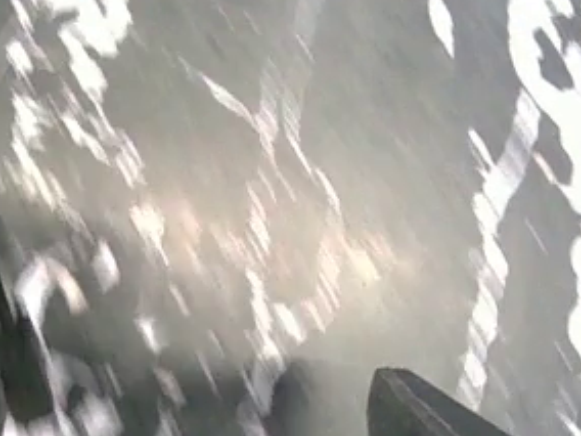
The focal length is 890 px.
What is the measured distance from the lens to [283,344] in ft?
0.586

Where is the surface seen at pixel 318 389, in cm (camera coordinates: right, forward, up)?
(0.5, 18.0, -3.5)

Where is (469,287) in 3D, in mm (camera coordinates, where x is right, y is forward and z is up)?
(37, 189, -15)

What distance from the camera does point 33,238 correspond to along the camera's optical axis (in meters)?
0.168

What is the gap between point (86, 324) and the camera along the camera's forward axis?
0.169 metres

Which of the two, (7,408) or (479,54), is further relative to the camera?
(479,54)

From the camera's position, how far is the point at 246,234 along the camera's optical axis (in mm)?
178

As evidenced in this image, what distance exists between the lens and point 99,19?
17.4cm

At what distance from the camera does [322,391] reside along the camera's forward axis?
180 millimetres

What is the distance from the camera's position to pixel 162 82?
0.578 ft

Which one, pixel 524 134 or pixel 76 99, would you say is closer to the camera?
pixel 76 99

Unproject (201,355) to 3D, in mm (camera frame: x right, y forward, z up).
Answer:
(-18, 175, -27)

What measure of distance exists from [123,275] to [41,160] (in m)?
0.027

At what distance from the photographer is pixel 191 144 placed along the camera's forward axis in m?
0.177

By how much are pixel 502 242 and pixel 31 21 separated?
106 millimetres

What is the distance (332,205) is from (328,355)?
3.0cm

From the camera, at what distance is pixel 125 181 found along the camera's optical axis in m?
0.173

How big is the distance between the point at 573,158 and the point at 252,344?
80 millimetres

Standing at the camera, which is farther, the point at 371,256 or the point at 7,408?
the point at 371,256

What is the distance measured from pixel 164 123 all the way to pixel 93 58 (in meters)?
0.019

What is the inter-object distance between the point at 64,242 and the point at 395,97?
0.074 metres
